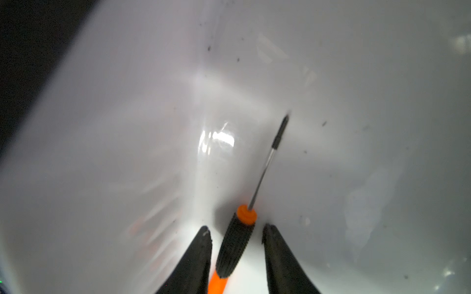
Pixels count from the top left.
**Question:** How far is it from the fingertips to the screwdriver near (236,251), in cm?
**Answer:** roughly 0.8 cm

